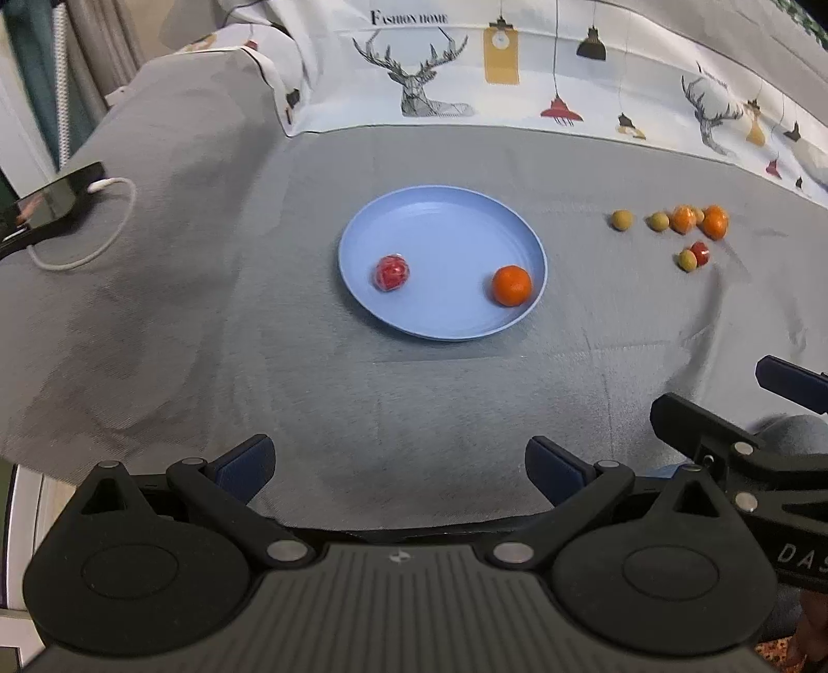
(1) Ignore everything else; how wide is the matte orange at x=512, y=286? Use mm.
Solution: 38 millimeters.
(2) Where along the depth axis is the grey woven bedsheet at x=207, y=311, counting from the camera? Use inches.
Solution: 12.5 inches.
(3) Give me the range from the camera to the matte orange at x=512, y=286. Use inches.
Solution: 13.4 inches.
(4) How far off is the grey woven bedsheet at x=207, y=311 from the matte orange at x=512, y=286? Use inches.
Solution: 11.0 inches.
